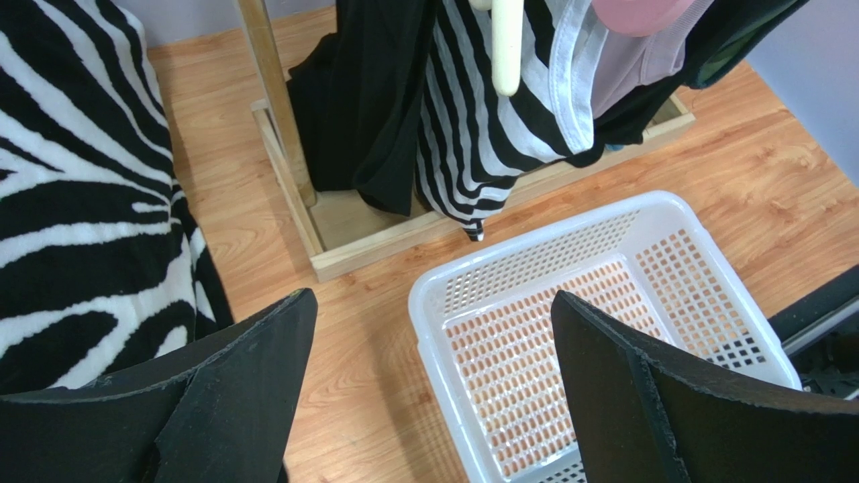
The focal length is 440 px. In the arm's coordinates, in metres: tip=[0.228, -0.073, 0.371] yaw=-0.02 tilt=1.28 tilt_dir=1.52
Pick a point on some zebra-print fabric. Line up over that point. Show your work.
Zebra-print fabric: at (111, 290)
Spot straight below the gripper: (397, 390)
Offset right in the picture ≈ -0.230 m
Offset up in the picture ≈ 0.055 m
Picture right, in the arm's axes = (cos(yaw), sin(yaw)) = (cos(-0.02), sin(-0.02)) = (1.000, -0.020)
Picture up, in the arm's axes = (-sin(yaw), cos(yaw)) = (0.020, 1.000)
Move = offset right × picture right + offset up × picture up = -0.230 × (1.000, -0.020) + 0.055 × (0.020, 1.000) = (-0.229, 0.060) m
Target = tip + move = (0.228, -0.073) + (-0.229, 0.060) = (-0.001, -0.013) m
Length of the move = √((-0.229)² + 0.060²) = 0.237 m
Lined up to begin with (within 0.02 m)? 0.237 ≥ 0.02, so no
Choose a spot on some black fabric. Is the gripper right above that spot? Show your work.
Black fabric: at (377, 72)
Spot straight below the gripper: (397, 390)
Offset right in the picture ≈ -0.033 m
Offset up in the picture ≈ 0.212 m
Picture right, in the arm's axes = (cos(yaw), sin(yaw)) = (cos(-0.02), sin(-0.02)) = (1.000, -0.020)
Picture up, in the arm's axes = (-sin(yaw), cos(yaw)) = (0.020, 1.000)
Move = offset right × picture right + offset up × picture up = -0.033 × (1.000, -0.020) + 0.212 × (0.020, 1.000) = (-0.029, 0.213) m
Target = tip + move = (0.228, -0.073) + (-0.029, 0.213) = (0.199, 0.140) m
Length of the move = √((-0.029)² + 0.213²) = 0.215 m
Lined up (within 0.02 m)? 0.215 ≥ 0.02, so no
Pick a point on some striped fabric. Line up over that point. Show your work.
Striped fabric: at (490, 135)
Spot straight below the gripper: (397, 390)
Offset right in the picture ≈ 0.061 m
Offset up in the picture ≈ 0.183 m
Picture right, in the arm's axes = (cos(yaw), sin(yaw)) = (cos(-0.02), sin(-0.02)) = (1.000, -0.020)
Picture up, in the arm's axes = (-sin(yaw), cos(yaw)) = (0.020, 1.000)
Move = offset right × picture right + offset up × picture up = 0.061 × (1.000, -0.020) + 0.183 × (0.020, 1.000) = (0.065, 0.182) m
Target = tip + move = (0.228, -0.073) + (0.065, 0.182) = (0.293, 0.109) m
Length of the move = √(0.065² + 0.182²) = 0.193 m
Lined up to begin with (within 0.02 m)? 0.193 ≥ 0.02, so no
